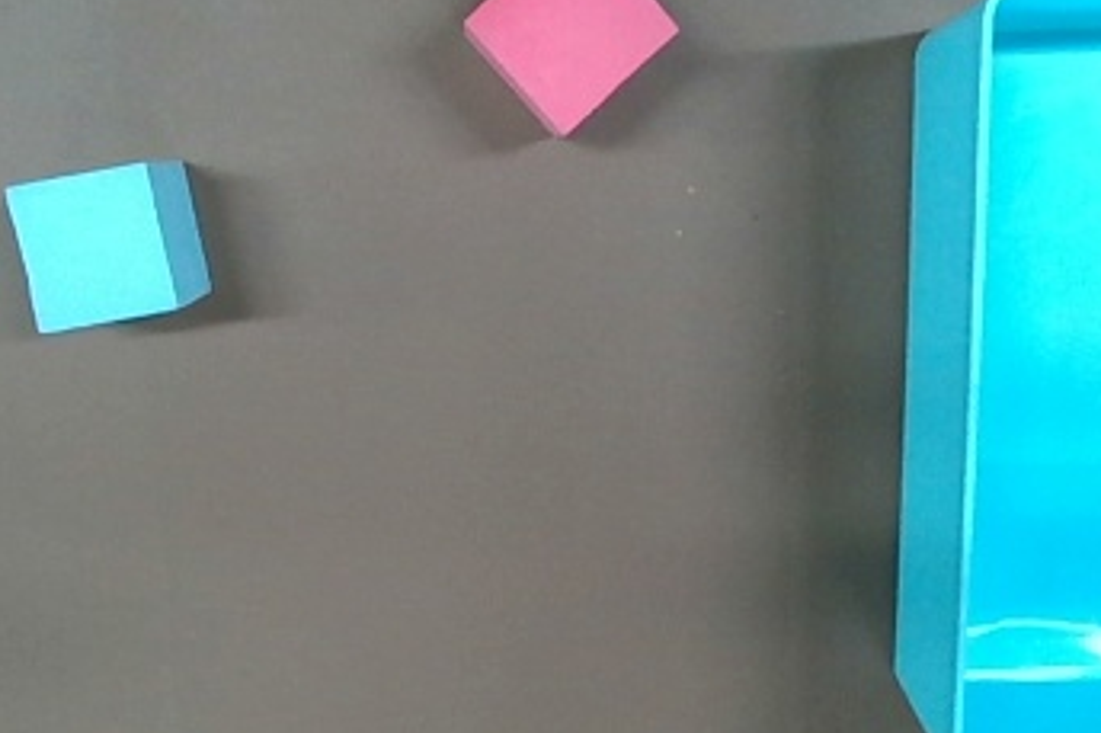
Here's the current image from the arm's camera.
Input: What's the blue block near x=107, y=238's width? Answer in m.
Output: 0.073 m
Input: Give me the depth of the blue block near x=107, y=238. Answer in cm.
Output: 47.9 cm
